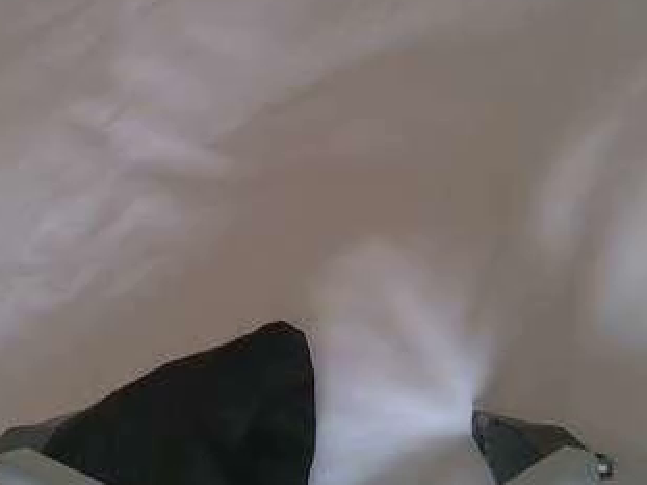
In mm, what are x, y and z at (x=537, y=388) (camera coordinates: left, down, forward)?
(-51, 35, 201)

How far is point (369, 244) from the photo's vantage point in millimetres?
285

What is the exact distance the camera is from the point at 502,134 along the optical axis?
0.28 meters

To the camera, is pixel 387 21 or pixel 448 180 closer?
pixel 448 180

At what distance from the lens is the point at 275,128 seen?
0.37m

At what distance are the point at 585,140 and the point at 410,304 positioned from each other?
69mm

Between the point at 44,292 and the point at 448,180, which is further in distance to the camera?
the point at 44,292

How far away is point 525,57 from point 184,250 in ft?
0.52

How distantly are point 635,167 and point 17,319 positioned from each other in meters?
0.29

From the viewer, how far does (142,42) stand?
520 millimetres

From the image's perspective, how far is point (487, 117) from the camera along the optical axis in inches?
11.59

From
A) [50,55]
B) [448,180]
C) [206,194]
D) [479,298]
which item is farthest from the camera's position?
[50,55]

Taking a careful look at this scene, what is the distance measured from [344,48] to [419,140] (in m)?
0.09

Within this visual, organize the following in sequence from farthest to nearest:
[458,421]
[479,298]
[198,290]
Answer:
[198,290] → [479,298] → [458,421]

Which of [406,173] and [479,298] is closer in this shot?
[479,298]

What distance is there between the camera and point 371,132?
32.9cm

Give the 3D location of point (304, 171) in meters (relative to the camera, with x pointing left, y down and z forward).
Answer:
(0.008, -0.029, 0.336)

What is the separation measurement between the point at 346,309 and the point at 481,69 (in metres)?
0.11

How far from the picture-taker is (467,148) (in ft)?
0.95

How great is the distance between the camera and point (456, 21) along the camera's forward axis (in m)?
0.34

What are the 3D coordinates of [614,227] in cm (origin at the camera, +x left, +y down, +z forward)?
(-7.3, -0.4, 21.2)

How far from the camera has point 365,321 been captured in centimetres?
25.8

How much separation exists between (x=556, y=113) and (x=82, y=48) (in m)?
0.41
